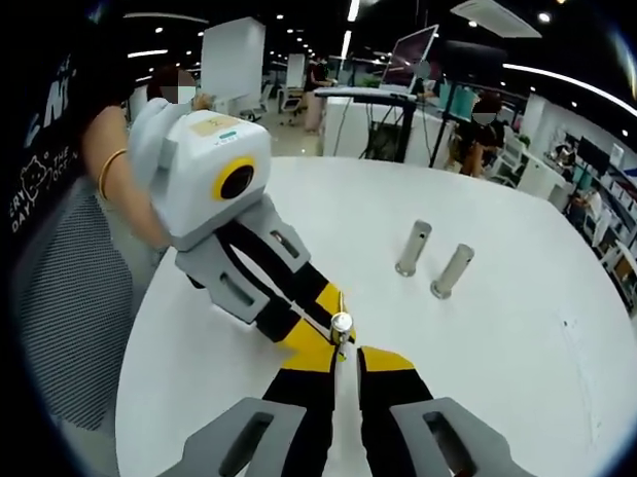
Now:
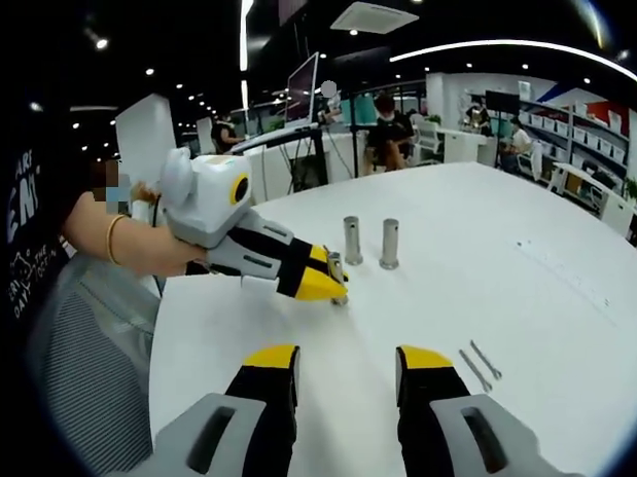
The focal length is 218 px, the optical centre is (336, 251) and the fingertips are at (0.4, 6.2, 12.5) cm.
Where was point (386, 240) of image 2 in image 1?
[451, 265]
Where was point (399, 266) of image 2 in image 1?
[449, 299]
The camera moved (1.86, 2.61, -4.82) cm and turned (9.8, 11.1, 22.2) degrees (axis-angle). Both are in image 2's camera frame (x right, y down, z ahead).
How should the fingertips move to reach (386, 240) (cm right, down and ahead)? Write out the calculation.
In image 1: (451, 265)
Lens distortion: too large to triangulate
Estimated depth ≈ 26.5 cm
Right of the camera = (x − centre x) × depth / focal length = (386 − 336) × 26.5 / 218 = 6.1 cm
Down from the camera = (y − centre y) × depth / focal length = (240 − 251) × 26.5 / 218 = -1.3 cm
From the fingertips = (right, down, depth) − fingertips = (6.1, -1.3, 26.5) − (0.4, 6.2, 12.5) = (5.7, -7.5, 14.0) cm
Is that point where the fingertips would close? no
